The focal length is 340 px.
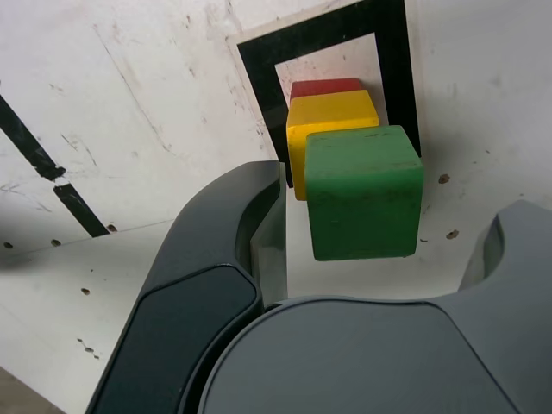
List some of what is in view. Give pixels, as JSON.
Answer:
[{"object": "green cube", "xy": [364, 192]}]

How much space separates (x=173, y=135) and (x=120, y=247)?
13.5cm

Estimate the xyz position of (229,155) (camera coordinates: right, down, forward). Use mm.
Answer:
(-32, -38, 248)

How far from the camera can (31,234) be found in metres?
0.313

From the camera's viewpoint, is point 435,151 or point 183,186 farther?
point 183,186

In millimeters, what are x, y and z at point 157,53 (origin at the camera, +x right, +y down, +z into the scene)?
(-73, -96, 210)

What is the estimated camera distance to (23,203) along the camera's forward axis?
0.956 feet

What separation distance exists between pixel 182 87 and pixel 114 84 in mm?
47

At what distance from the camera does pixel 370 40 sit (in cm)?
19.6

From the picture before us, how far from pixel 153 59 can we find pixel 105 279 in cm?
23.3

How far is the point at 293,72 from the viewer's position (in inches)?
8.26

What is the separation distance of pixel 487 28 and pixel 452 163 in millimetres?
85

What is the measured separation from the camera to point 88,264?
33.2 centimetres

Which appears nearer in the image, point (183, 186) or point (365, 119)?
point (365, 119)

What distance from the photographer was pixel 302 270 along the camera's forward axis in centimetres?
31.0

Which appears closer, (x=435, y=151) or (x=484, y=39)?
(x=484, y=39)

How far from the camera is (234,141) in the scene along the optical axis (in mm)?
241

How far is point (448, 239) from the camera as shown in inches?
10.82
